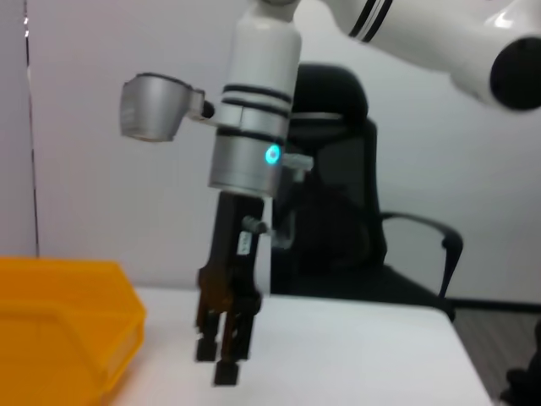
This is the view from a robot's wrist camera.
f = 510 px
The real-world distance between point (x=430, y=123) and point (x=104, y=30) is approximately 2.02 m.
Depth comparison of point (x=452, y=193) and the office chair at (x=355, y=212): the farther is point (x=452, y=193).
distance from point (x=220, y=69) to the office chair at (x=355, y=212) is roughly 1.18 m
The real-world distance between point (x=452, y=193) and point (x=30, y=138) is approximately 2.18 m.
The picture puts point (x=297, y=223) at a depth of 1.88 m.
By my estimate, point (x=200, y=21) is 0.80 m from the camera.
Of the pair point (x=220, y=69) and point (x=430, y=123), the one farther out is point (x=430, y=123).
